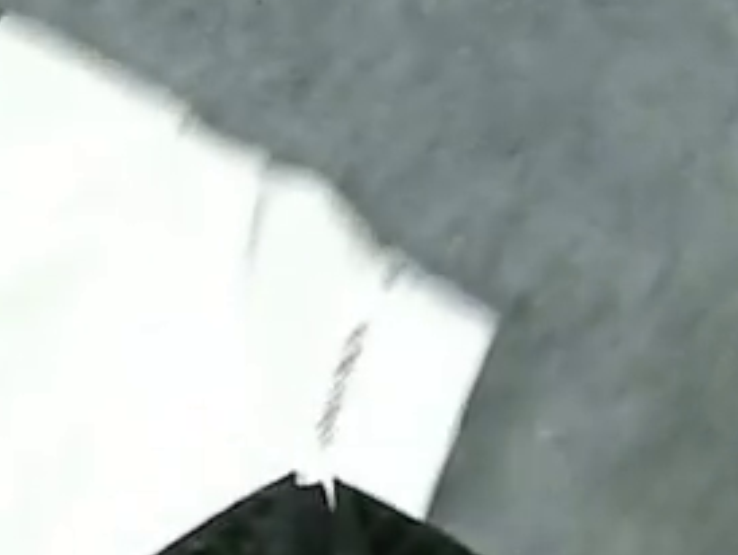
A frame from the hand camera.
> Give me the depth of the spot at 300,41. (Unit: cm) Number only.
25.2
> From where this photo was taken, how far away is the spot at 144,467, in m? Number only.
0.254
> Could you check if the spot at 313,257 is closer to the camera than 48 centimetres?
yes
